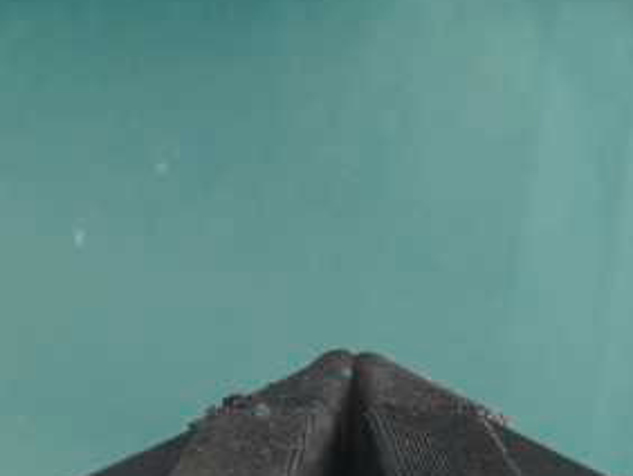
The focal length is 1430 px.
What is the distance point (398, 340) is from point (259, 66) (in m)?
0.09

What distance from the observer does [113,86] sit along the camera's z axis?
390 millimetres

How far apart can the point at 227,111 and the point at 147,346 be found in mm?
69

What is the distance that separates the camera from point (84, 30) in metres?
0.39

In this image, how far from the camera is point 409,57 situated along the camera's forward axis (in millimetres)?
392

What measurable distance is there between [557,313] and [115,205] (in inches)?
4.98

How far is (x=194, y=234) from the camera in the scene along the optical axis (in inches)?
15.53

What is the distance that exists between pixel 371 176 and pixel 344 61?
32 mm

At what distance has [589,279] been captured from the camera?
40.0cm

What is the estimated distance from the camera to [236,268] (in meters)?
0.40

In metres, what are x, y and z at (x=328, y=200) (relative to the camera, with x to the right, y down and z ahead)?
(0.003, -0.010, 0.395)

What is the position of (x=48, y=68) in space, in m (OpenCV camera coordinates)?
(-0.072, -0.045, 0.389)

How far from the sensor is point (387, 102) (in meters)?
0.39

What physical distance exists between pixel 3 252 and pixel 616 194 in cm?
17.0

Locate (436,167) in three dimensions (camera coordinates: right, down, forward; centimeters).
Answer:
(3.3, -1.9, 39.5)

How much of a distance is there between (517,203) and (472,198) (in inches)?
0.50

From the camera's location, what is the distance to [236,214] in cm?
39.4

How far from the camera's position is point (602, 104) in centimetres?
39.5
